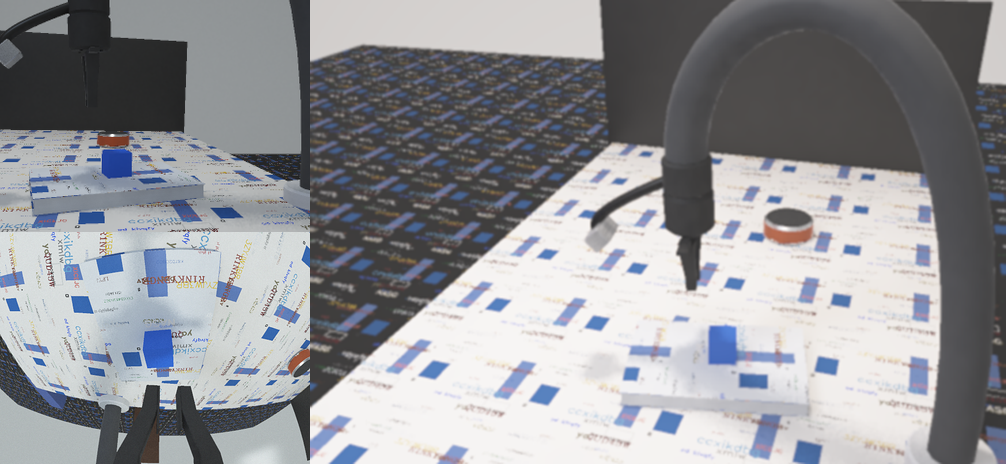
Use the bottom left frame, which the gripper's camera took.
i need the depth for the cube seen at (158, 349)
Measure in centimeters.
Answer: roughly 17.1 cm
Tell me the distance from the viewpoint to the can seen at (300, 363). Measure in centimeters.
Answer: roughly 23.4 cm
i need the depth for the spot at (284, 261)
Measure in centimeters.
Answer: roughly 12.4 cm
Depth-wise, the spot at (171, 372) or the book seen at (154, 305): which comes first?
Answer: the book seen at (154, 305)
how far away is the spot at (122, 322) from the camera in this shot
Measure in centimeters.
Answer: roughly 18.7 cm
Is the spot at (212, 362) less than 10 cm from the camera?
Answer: no
